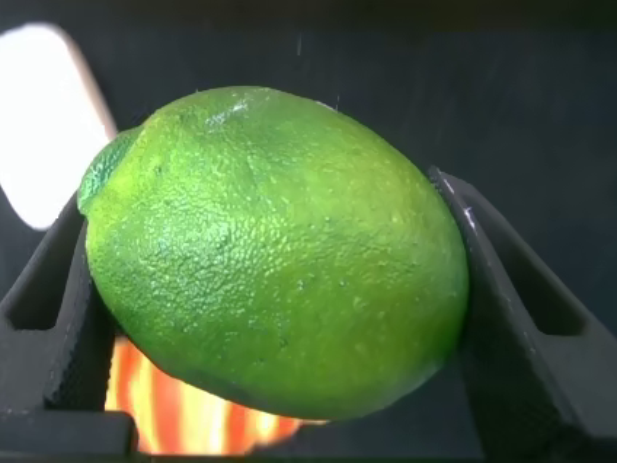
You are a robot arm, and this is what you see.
Input: Could you tell me the width of the green fruit?
Output: 8.2 centimetres
